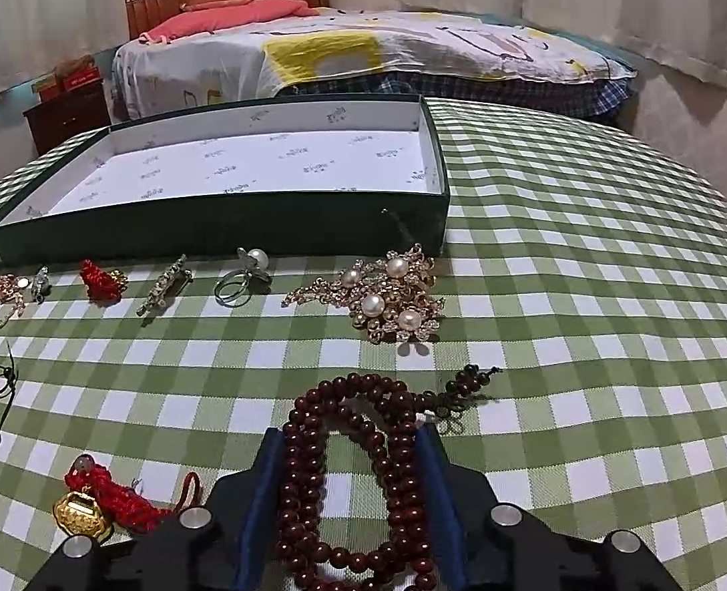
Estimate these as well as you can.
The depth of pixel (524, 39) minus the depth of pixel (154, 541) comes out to 101.0 centimeters.
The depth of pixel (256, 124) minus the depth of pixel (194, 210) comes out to 17.1 centimeters.
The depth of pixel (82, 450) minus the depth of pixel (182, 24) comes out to -153.9 centimeters.
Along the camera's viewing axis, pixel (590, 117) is 118.8 centimeters out.
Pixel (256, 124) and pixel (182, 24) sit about 200.9 centimeters from each other.
